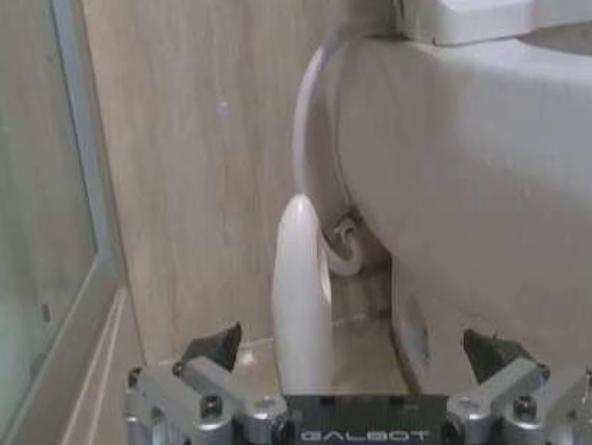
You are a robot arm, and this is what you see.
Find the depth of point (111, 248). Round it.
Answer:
Point (111, 248) appears at a camera distance of 71 cm.
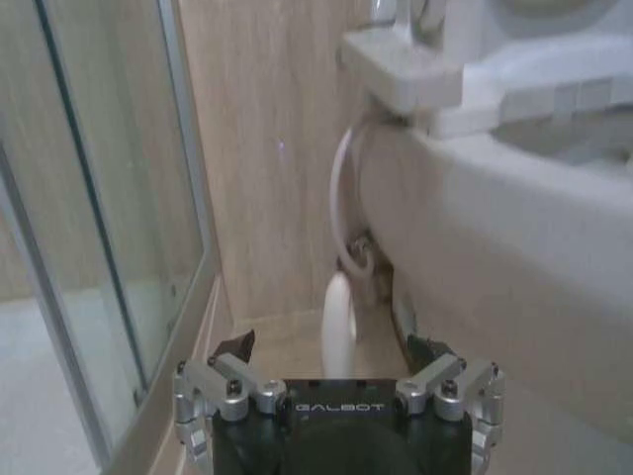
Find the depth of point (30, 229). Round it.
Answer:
Point (30, 229) appears at a camera distance of 32 cm.
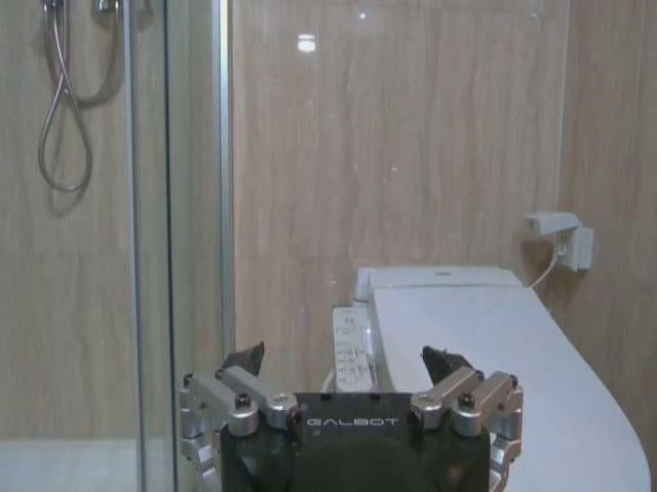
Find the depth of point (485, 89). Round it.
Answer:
Point (485, 89) appears at a camera distance of 105 cm.
